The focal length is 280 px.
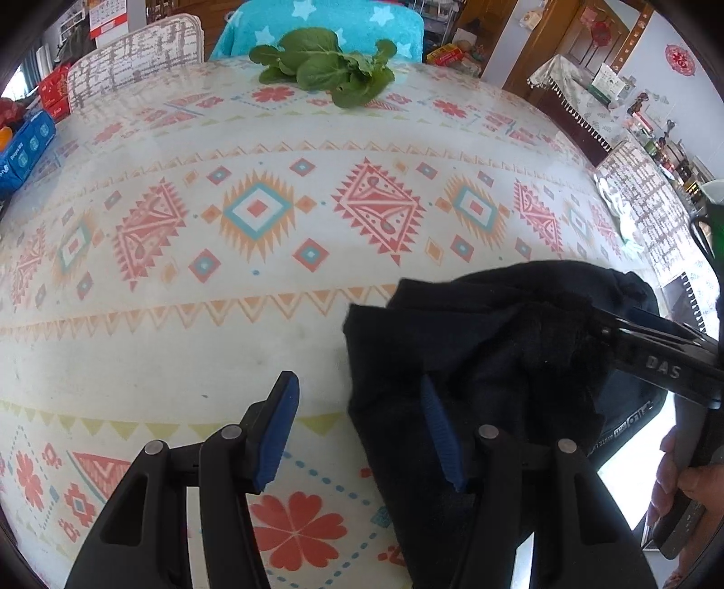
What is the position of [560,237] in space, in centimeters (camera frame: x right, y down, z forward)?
(22.5, -7.5, 24.8)

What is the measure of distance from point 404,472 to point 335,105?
0.352 meters

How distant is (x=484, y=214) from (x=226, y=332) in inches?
9.09

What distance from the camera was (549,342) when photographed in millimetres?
132

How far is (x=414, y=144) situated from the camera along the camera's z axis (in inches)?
10.05

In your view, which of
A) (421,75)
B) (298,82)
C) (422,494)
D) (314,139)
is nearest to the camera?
(422,494)

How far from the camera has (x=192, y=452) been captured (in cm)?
6.8

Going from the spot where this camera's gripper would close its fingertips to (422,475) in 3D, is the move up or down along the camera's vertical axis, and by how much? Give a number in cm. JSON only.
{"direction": "down", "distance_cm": 4.2}

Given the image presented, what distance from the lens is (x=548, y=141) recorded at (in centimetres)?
37.9

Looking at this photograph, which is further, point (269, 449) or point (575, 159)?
point (575, 159)

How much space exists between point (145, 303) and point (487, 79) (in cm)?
336.9

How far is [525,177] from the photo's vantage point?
281mm

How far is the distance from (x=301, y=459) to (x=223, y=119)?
32.4 cm

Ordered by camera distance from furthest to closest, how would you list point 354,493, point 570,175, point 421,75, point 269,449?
point 421,75 → point 570,175 → point 354,493 → point 269,449

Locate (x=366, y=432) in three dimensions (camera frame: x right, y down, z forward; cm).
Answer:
(0.3, 6.1, 12.4)

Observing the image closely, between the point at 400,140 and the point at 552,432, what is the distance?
0.948ft

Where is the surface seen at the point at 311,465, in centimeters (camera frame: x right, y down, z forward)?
(-2.6, 8.5, 12.8)

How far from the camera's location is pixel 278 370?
0.478ft

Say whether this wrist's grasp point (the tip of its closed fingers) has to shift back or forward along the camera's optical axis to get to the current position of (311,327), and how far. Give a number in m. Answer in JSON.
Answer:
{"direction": "forward", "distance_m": 0.029}

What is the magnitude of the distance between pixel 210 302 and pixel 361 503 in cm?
14.6

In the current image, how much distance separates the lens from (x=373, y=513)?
0.400 feet

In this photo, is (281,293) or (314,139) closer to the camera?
(281,293)

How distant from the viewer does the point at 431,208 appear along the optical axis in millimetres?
217

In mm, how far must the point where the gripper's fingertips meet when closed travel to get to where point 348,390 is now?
23

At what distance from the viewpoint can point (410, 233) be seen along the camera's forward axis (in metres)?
0.201

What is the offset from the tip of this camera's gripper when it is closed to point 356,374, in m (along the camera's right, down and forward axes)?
(-0.002, -0.001, 0.002)
